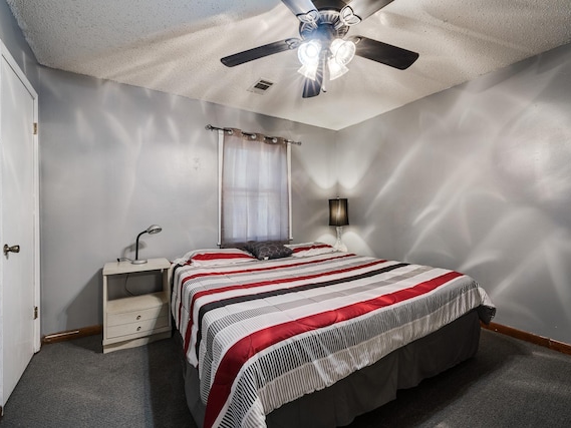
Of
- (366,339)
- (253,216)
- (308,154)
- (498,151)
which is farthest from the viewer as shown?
(308,154)

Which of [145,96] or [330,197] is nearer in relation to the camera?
[145,96]

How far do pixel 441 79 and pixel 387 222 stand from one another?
1710 mm

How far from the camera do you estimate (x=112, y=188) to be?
248cm

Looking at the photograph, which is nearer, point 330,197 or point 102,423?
point 102,423

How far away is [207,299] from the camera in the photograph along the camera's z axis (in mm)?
1461

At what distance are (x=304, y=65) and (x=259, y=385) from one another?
178 cm

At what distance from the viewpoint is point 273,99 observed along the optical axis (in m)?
2.95

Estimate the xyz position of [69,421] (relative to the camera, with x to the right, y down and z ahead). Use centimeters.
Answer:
(-119, 114, 137)

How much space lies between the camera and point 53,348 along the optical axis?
83.0 inches

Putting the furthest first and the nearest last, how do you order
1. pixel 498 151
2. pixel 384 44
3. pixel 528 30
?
1. pixel 498 151
2. pixel 528 30
3. pixel 384 44

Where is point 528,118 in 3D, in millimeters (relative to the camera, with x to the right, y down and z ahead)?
(2138, -841, 2198)

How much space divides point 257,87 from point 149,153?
1.35 meters

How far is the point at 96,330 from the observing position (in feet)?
7.76

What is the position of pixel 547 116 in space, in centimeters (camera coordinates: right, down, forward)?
(220, -82, 210)

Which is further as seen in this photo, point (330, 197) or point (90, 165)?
point (330, 197)

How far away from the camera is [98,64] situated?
2222mm

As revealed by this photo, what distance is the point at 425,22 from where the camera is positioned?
176 cm

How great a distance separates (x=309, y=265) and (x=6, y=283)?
212 cm

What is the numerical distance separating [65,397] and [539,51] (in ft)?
14.3

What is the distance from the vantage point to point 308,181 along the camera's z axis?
3784 millimetres

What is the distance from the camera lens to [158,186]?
8.80 feet

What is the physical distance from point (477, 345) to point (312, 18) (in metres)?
2.54
